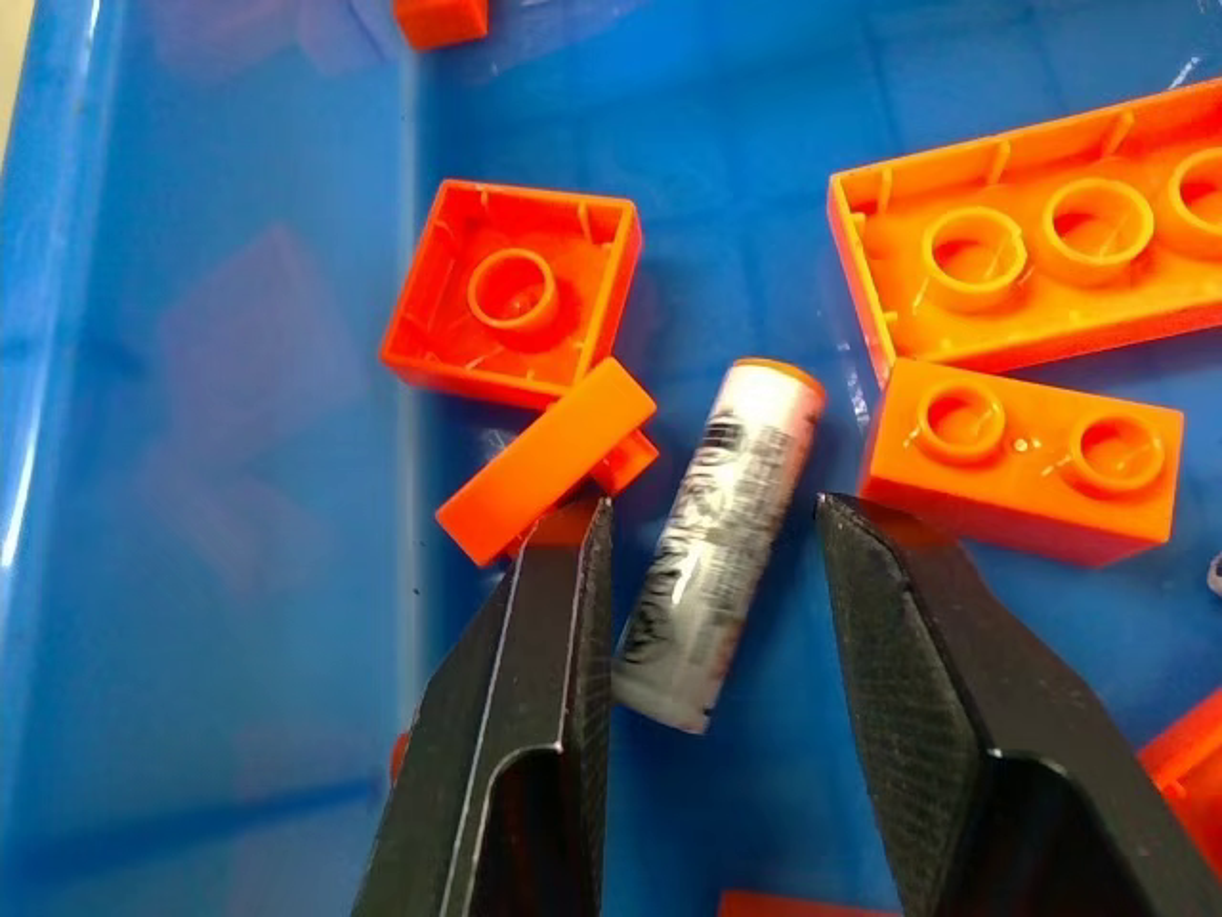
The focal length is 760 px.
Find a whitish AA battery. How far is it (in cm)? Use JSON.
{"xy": [736, 491], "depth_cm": 10.0}
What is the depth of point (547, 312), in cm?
10.6
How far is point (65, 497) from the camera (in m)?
0.067
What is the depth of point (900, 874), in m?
0.071
